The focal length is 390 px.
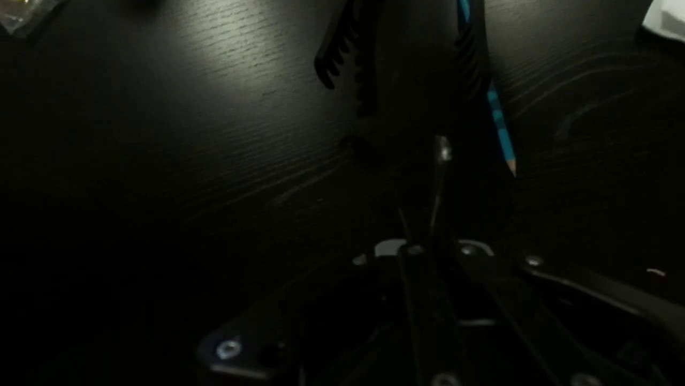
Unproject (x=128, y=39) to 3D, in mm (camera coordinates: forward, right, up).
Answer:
(353, -195, 138)

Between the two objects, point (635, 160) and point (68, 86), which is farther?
point (68, 86)

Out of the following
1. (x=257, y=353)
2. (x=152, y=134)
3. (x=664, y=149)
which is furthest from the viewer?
(x=152, y=134)

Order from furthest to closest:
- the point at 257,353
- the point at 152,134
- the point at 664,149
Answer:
the point at 152,134 > the point at 664,149 > the point at 257,353

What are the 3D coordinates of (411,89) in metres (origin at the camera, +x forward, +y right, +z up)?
(0.314, 0.053, 0.083)

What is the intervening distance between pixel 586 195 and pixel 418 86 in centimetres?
15.2

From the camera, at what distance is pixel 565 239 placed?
0.983 feet

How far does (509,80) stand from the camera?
0.302 metres

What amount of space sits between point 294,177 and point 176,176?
10.8 centimetres

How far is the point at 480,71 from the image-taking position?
0.919ft

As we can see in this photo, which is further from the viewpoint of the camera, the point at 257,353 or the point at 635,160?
the point at 635,160

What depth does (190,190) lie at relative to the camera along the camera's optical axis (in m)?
0.347

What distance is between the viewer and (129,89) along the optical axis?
35.4cm

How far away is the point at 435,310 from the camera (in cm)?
9.2

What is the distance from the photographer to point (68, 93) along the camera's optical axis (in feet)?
1.198

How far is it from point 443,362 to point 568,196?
27.3 cm

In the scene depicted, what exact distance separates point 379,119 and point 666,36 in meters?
0.212

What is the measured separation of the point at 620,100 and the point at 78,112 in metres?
0.457

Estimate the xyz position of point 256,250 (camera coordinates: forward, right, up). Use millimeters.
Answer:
(339, -77, -48)

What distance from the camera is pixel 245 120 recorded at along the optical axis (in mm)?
336

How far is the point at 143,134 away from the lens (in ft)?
1.158

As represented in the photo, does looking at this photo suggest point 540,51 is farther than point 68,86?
No

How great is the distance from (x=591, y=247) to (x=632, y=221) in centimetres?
3.4
